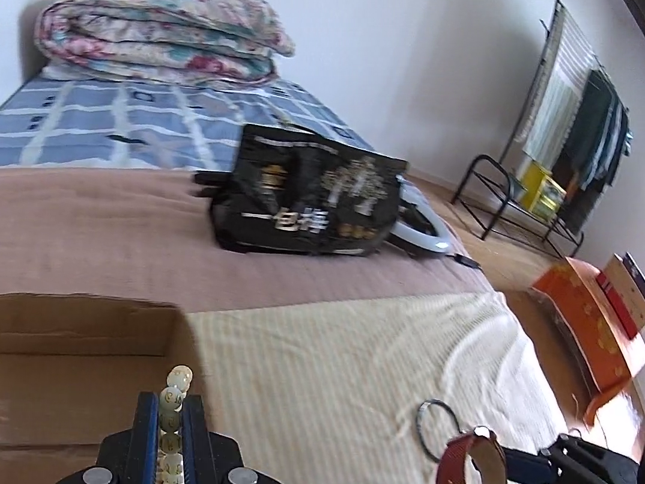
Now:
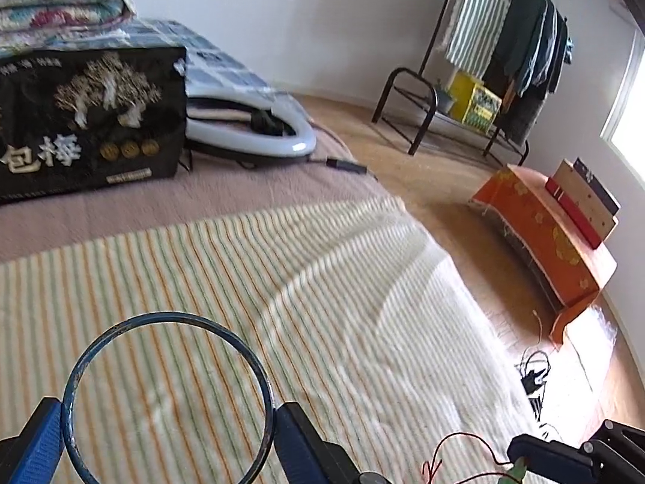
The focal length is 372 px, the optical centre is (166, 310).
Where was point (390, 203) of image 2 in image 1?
[496, 297]
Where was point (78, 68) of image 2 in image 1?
[344, 161]
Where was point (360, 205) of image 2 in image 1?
[480, 297]
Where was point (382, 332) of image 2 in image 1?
[499, 391]
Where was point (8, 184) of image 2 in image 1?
[266, 236]
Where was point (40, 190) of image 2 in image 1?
[287, 247]
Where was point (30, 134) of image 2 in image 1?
[299, 203]
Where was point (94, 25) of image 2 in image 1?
[242, 79]
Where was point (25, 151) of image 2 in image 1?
[291, 215]
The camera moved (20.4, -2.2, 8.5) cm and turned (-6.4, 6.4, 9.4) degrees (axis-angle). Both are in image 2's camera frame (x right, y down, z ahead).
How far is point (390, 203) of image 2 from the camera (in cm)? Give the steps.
Same point in image 1: (496, 297)
Lens distortion: too large to triangulate
Depth ≈ 41.6 cm
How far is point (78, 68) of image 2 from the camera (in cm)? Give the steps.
Same point in image 1: (344, 161)
Lens distortion: too large to triangulate
Depth ≈ 26.8 cm
